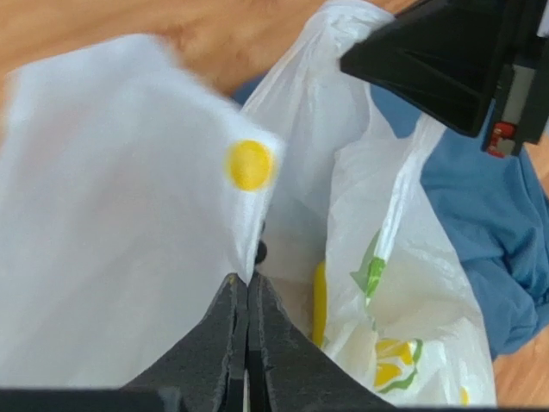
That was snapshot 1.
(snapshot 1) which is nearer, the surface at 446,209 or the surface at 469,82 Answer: The surface at 469,82.
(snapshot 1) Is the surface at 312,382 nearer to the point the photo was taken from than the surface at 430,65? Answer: Yes.
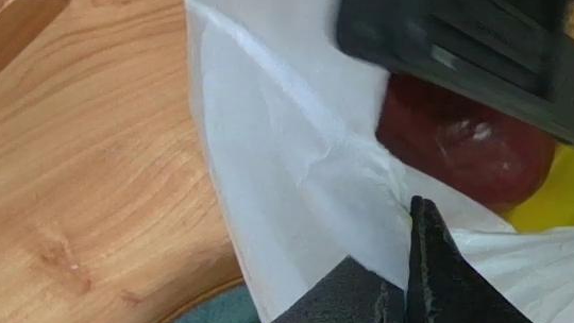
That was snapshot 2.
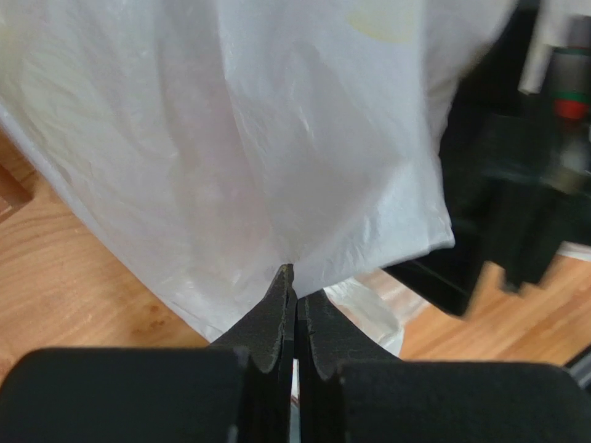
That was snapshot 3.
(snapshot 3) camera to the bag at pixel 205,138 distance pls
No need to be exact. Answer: Roughly 236 millimetres.
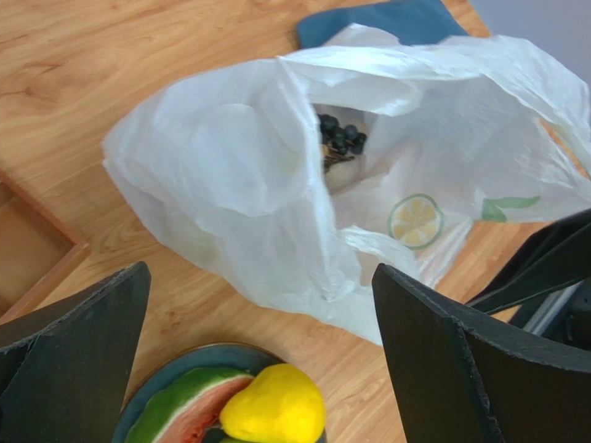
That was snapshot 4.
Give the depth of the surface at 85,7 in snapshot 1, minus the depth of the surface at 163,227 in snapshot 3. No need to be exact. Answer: 129 millimetres.
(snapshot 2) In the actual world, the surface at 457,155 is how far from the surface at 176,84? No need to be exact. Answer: Roughly 127 millimetres.
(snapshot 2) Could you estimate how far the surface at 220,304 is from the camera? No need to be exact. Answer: Roughly 284 millimetres.
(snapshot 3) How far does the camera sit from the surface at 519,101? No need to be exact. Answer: Roughly 164 millimetres.
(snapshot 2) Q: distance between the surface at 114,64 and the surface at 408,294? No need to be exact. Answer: Roughly 229 millimetres.
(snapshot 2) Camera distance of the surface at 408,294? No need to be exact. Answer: Roughly 93 millimetres.
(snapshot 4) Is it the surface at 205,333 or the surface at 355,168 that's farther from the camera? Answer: The surface at 355,168.
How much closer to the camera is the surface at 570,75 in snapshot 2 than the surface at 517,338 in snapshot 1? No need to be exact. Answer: 344 millimetres.
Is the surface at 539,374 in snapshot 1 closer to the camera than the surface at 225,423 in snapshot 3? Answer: No.
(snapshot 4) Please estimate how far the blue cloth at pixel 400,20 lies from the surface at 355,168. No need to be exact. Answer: Roughly 236 millimetres.
